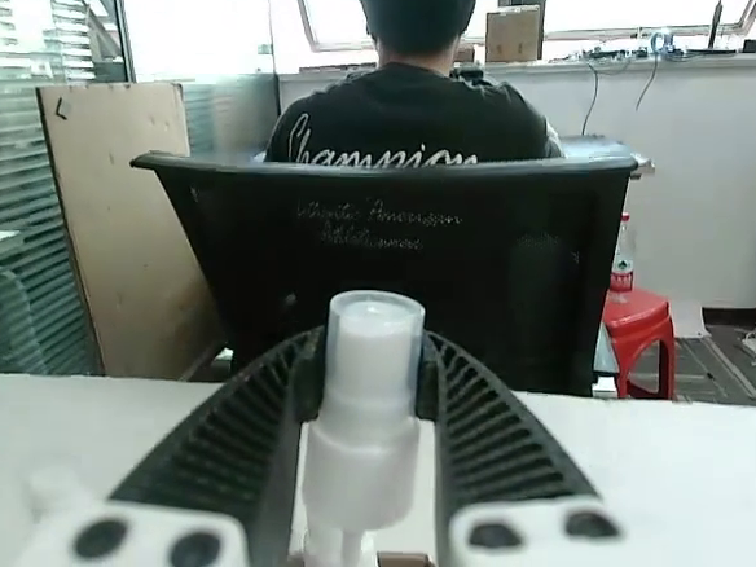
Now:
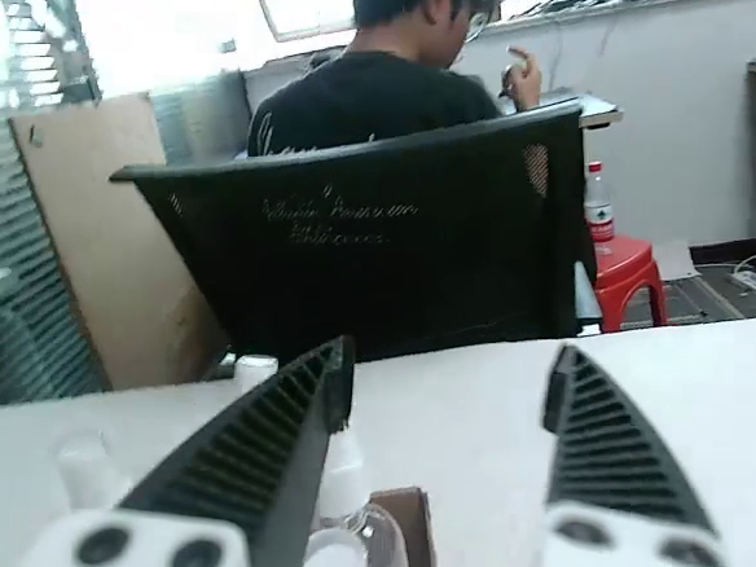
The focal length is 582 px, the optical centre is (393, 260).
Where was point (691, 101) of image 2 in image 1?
[722, 166]
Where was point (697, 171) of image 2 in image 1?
[719, 236]
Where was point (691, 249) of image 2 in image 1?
[704, 309]
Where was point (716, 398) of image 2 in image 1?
[738, 498]
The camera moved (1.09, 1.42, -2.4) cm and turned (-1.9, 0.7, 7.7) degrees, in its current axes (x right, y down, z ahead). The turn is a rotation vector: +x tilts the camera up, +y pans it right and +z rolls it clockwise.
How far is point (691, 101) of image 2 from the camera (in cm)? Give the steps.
In image 1: (722, 166)
Lens distortion: small
Without the rotation = (722, 166) rotated by (1.9, -0.7, -7.7) degrees = (698, 104)
Parallax in x = 698 − 691 = 7 px, too small to triangulate
Estimated depth ≈ 186.2 cm
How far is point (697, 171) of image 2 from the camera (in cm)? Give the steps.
In image 1: (719, 236)
Lens distortion: small
Without the rotation = (719, 236) rotated by (1.9, -0.7, -7.7) degrees = (703, 174)
Parallax in x = 703 − 697 = 6 px, too small to triangulate
Estimated depth ≈ 193.9 cm
